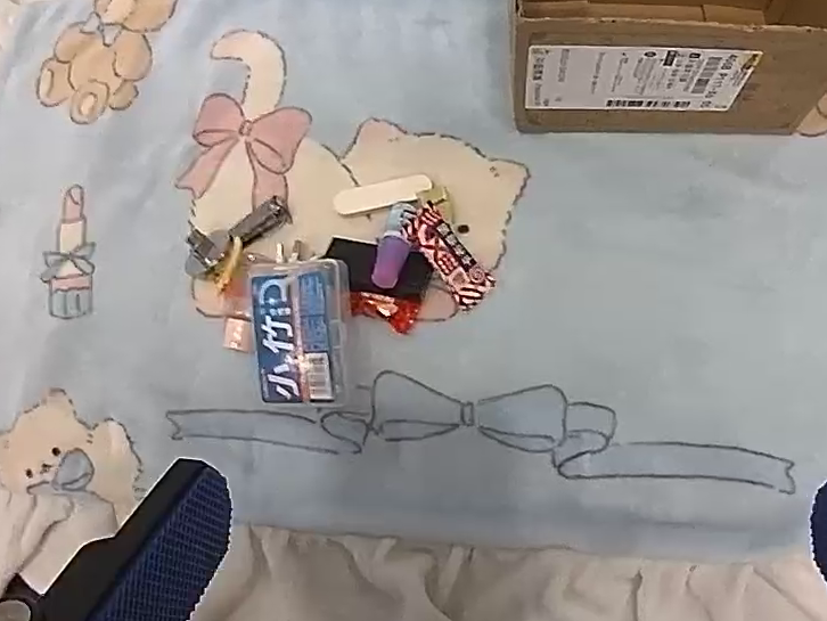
Q: The blue plastic case near <299, 338> is where the red-patterned sweet wrapper has to end up. Which way does it move, left or right?
A: Left
Q: To head to the nail file, should the blue plastic case near <299, 338> move down or up in the image?
A: Up
